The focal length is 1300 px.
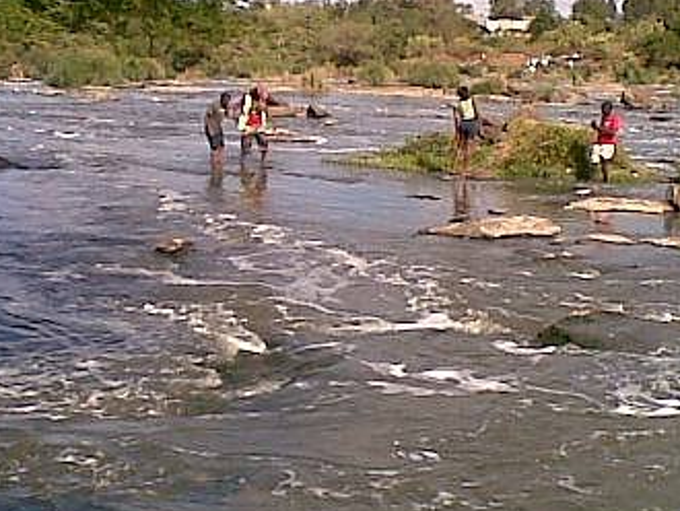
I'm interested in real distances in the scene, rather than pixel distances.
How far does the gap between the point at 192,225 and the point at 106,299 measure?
19.9 feet

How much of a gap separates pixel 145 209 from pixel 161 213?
2.41 feet

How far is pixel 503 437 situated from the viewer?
10.8 meters

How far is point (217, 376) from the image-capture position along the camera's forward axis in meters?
12.5

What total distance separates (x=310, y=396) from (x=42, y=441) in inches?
102

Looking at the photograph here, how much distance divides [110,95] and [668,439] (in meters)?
52.7

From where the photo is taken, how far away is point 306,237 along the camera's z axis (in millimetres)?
20761

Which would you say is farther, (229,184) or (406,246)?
(229,184)

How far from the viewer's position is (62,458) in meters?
9.99

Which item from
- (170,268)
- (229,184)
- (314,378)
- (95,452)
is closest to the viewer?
(95,452)

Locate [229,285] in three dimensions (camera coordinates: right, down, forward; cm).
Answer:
(-144, 39, 1694)

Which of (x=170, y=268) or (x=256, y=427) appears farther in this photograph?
(x=170, y=268)

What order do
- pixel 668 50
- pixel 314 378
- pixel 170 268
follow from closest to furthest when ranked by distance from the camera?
pixel 314 378, pixel 170 268, pixel 668 50

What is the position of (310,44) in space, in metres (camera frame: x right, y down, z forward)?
(-0.19, -1.35, 8.23)

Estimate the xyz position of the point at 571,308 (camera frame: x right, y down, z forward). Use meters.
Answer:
(2.77, 0.62, 15.59)

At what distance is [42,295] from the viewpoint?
1626 cm

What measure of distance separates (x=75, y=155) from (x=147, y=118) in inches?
566

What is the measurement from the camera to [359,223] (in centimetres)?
2240

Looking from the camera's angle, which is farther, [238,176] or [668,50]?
[668,50]

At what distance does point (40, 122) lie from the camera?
44.3 metres

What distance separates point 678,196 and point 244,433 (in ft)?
50.8

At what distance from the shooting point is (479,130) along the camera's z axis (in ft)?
96.9

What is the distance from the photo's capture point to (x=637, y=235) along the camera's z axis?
2123 cm
